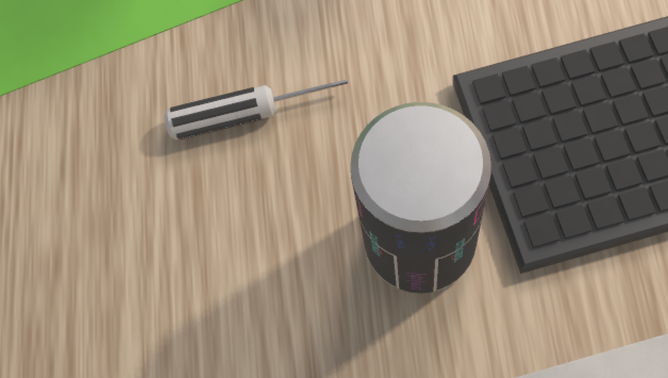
Please give distance of the screwdriver at 228,110 from the point at 344,149. (in centimeters) Leave out the unit. 8
Is the can at 420,194 nearer the camera than the screwdriver at 228,110, or is it the reverse? can
Say which is nearer to the lens: the point at 306,198 or the point at 395,222. point at 395,222
How far away does the point at 462,210 sit from the point where this was shot? (in centimeters) Leave out the unit. 40
What's the z-distance of the point at 550,356 from the camera? (in centimeters) Leave out the unit. 49
